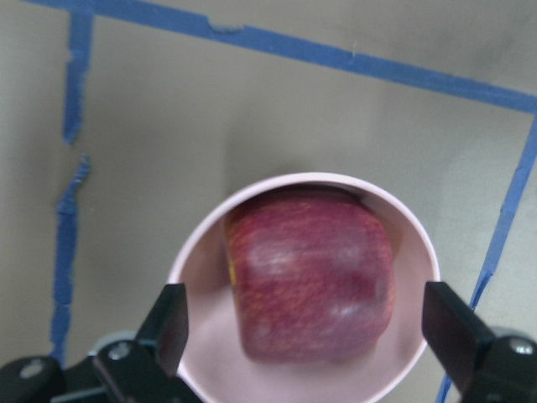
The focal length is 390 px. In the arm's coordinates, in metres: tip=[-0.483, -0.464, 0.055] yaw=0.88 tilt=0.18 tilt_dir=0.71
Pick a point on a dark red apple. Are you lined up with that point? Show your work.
Dark red apple: at (310, 286)
Where the gripper would land: (303, 295)
Error right in the picture ≈ 0.002 m
Error up in the picture ≈ 0.005 m
Picture right, in the arm's axes = (cos(yaw), sin(yaw)) = (cos(0.88), sin(0.88)) = (0.637, 0.771)
Picture up, in the arm's axes = (-sin(yaw), cos(yaw)) = (-0.771, 0.637)
Move = error right × picture right + error up × picture up = 0.002 × (0.637, 0.771) + 0.005 × (-0.771, 0.637) = (-0.003, 0.005) m
Goal = tip + move = (-0.483, -0.464) + (-0.003, 0.005) = (-0.486, -0.459) m
Length of the move = √((-0.003)² + 0.005²) = 0.006 m
Lined up (within 0.02 m)? 0.006 < 0.02, so yes
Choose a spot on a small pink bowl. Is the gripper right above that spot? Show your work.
Small pink bowl: at (202, 253)
Where the gripper would land: (303, 295)
Error right in the picture ≈ -0.040 m
Error up in the picture ≈ 0.012 m
Picture right, in the arm's axes = (cos(yaw), sin(yaw)) = (cos(0.88), sin(0.88)) = (0.637, 0.771)
Picture up, in the arm's axes = (-sin(yaw), cos(yaw)) = (-0.771, 0.637)
Move = error right × picture right + error up × picture up = -0.040 × (0.637, 0.771) + 0.012 × (-0.771, 0.637) = (-0.035, -0.023) m
Goal = tip + move = (-0.483, -0.464) + (-0.035, -0.023) = (-0.518, -0.487) m
Length of the move = √((-0.035)² + (-0.023)²) = 0.042 m
Lined up (within 0.02 m)? 0.042 ≥ 0.02, so no
